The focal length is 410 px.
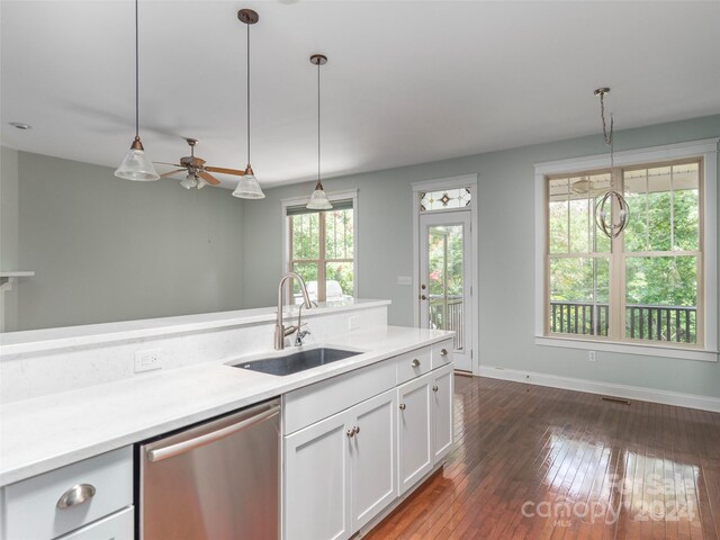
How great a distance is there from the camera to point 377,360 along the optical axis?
6.66 feet

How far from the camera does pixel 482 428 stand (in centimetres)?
342

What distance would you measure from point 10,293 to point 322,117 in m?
4.23

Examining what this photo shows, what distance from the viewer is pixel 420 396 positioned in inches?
93.7

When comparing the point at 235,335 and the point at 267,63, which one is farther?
the point at 267,63

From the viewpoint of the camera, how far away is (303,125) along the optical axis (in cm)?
410

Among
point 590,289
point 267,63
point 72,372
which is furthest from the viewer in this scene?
point 590,289

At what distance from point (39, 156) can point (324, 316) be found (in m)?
4.75

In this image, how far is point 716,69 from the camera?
9.75 feet

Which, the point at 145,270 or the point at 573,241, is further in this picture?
the point at 145,270

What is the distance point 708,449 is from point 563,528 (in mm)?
1735

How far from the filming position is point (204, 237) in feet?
22.6

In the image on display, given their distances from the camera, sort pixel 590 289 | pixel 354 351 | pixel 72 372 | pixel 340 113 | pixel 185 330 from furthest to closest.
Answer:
1. pixel 590 289
2. pixel 340 113
3. pixel 354 351
4. pixel 185 330
5. pixel 72 372

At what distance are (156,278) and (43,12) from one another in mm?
4429

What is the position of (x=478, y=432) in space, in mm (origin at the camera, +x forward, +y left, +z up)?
(3328, -965, -1322)

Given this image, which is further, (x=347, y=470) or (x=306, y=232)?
(x=306, y=232)

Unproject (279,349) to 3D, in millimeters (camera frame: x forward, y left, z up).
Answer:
(2168, 426, -420)

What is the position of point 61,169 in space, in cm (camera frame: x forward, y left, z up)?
(523, 382, 129)

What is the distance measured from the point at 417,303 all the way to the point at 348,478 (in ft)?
12.7

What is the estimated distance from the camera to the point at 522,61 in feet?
9.33

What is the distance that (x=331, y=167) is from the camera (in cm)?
582

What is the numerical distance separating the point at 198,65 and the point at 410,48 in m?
1.48

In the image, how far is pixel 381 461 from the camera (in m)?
2.05
